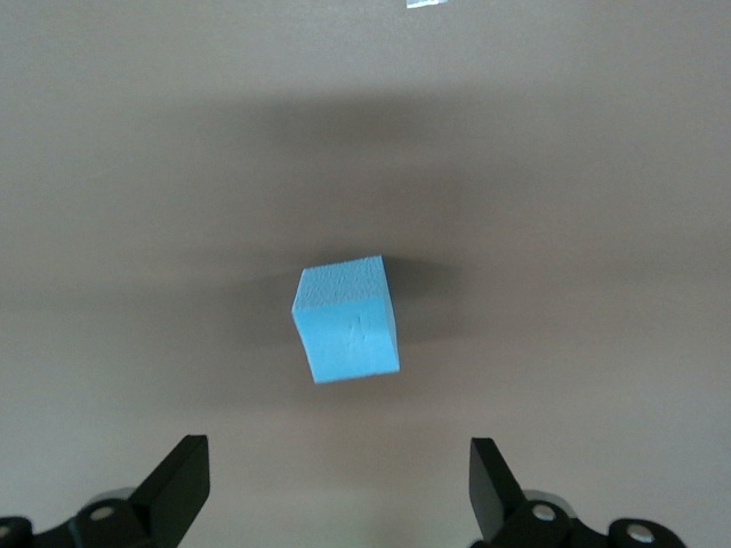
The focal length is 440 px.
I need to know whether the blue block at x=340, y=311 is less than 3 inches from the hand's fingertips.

No

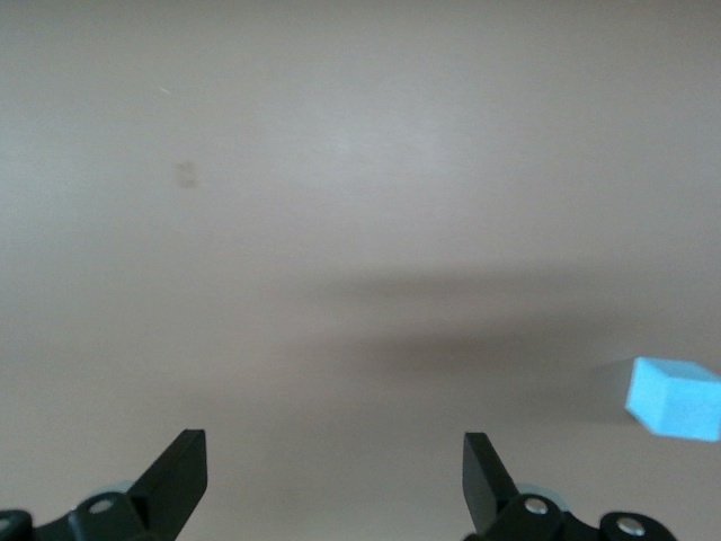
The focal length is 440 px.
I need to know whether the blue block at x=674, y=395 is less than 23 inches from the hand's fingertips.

Yes

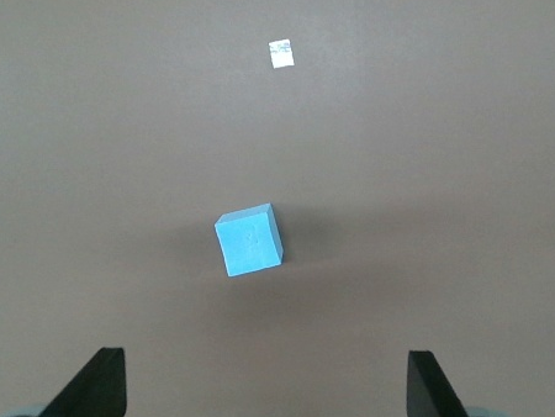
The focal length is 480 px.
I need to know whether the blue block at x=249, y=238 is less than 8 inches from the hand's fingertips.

No

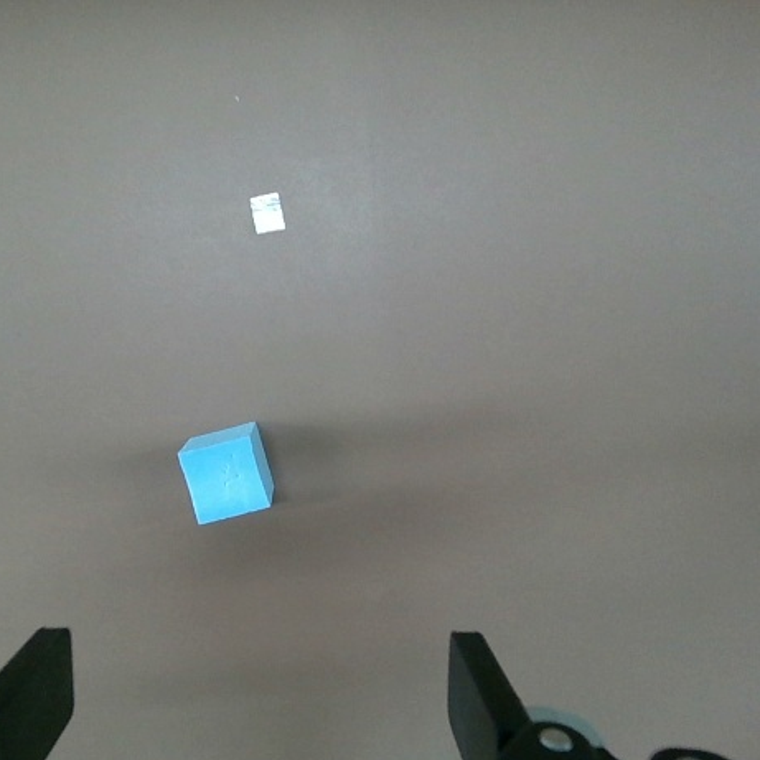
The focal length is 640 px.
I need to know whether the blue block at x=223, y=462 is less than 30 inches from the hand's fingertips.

Yes

